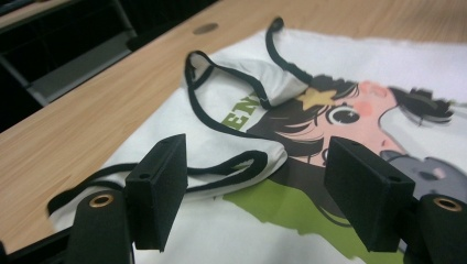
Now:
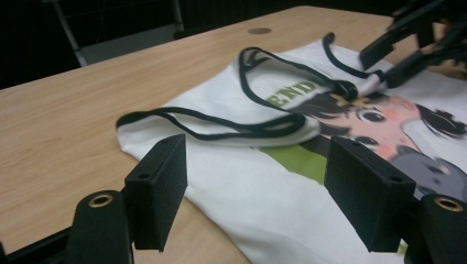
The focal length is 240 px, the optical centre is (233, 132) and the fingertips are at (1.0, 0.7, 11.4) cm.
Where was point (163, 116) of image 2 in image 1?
[100, 184]
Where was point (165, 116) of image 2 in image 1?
[103, 183]
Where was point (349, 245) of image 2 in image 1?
out of view
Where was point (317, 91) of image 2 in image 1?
[277, 96]
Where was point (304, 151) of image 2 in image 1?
[275, 186]
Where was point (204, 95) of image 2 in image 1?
[151, 134]
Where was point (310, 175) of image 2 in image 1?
[286, 223]
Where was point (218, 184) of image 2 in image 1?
out of view
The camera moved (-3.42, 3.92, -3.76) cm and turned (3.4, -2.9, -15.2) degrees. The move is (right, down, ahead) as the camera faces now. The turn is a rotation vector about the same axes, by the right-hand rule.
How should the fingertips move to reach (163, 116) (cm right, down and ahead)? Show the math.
Same point in image 1: (100, 184)
Lens distortion: small
With the camera's turn undone = (100, 184) rotated by (-3.4, 2.9, 15.2) degrees = (104, 163)
Parallax in x = 104 - 163 = -59 px
Pixels from centre = 104 - 233 = -129 px
Depth = (focal length * move right - pixels from centre * move ahead) / parallax = (240 * (-3.42) - (-129) * (-3.76)) / (-59) = (-820.8 - 485.04) / (-59) = -1305.84 / (-59) = 22.1 cm
Right of the camera = (x - centre x) * depth / focal length = (163 - 233) * 22.1 / 240 = -6.4 cm
Down from the camera = (y - centre y) * depth / focal length = (116 - 132) * 22.1 / 240 = -1.5 cm
Offset = (right, down, depth) - fingertips = (-6.4, -1.5, 22.1) - (1.0, 0.7, 11.4) = (-7.4, -2.2, 10.7) cm
Is that point where the fingertips would close? no
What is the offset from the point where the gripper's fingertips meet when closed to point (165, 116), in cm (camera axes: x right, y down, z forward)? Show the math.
Same point in image 1: (103, 183)
Lens distortion: small
With the camera's turn undone = (103, 183) rotated by (-3.4, 2.9, 15.2) degrees = (107, 162)
Parallax in x = 107 - 165 = -58 px
Pixels from centre = 107 - 233 = -126 px
Depth = (focal length * move right - pixels from centre * move ahead) / parallax = (240 * (-3.42) - (-126) * (-3.76)) / (-58) = (-820.8 - 473.76) / (-58) = -1294.56 / (-58) = 22.3 cm
Right of the camera = (x - centre x) * depth / focal length = (165 - 233) * 22.3 / 240 = -6.3 cm
Down from the camera = (y - centre y) * depth / focal length = (116 - 132) * 22.3 / 240 = -1.5 cm
Offset = (right, down, depth) - fingertips = (-6.3, -1.5, 22.3) - (1.0, 0.7, 11.4) = (-7.3, -2.2, 10.9) cm
Is that point where the fingertips would close? no
